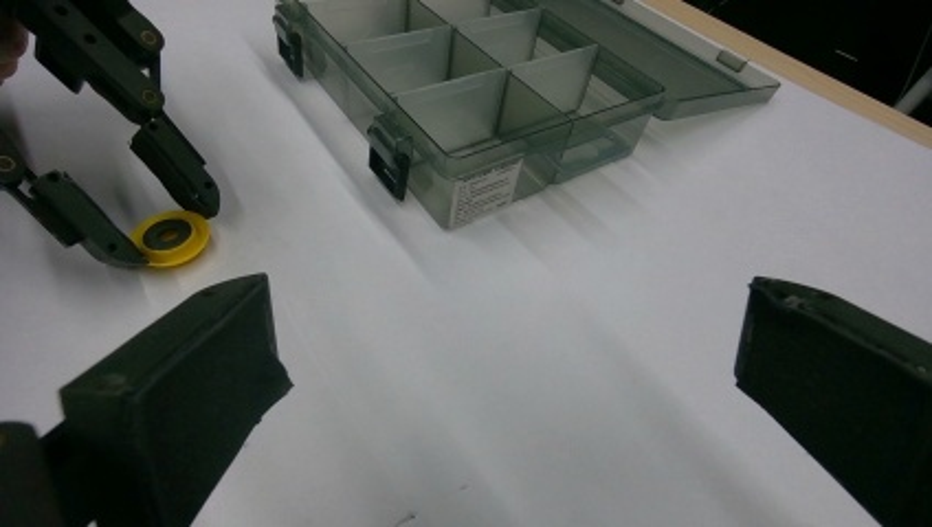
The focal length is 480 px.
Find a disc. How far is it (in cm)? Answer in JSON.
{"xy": [174, 258], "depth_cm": 18.1}
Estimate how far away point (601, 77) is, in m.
0.264
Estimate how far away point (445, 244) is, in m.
0.209
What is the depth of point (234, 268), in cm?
18.9
